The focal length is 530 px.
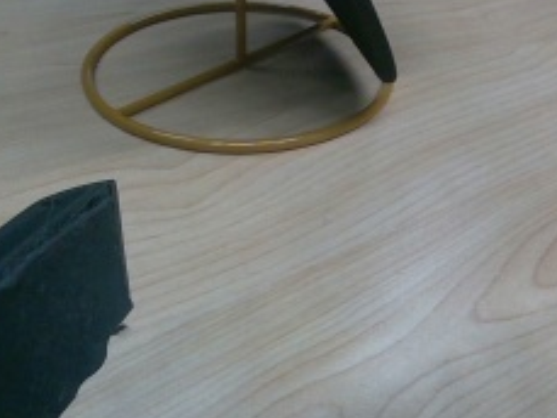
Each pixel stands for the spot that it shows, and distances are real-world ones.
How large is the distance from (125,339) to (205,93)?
14.0cm

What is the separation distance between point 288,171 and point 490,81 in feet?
0.46

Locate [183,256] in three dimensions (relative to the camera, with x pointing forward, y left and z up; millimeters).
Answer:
(184, 32, -16)

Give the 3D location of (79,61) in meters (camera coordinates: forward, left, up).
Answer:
(0.286, 0.104, 0.078)

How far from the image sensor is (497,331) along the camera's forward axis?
0.16 m

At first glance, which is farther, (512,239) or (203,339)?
(512,239)

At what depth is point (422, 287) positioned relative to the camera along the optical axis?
17.2cm

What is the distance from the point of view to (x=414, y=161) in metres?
0.22

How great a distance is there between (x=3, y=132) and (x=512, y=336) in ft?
0.71

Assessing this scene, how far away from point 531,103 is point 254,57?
149 mm

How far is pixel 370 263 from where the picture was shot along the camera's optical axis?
0.593ft

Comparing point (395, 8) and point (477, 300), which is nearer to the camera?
point (477, 300)

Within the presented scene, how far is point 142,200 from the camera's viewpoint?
20.5 cm

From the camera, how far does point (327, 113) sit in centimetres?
25.1

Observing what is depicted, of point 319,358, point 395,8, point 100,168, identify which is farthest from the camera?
point 395,8

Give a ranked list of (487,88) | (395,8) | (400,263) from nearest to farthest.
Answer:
(400,263), (487,88), (395,8)

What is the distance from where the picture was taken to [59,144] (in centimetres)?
23.0

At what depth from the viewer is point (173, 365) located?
0.15 meters

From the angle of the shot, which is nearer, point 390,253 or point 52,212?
point 52,212

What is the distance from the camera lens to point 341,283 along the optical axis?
174 mm

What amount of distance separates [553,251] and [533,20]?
0.23 m

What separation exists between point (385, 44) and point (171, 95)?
0.10m

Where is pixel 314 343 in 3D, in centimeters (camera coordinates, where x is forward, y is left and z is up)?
(15.7, -1.1, -4.0)
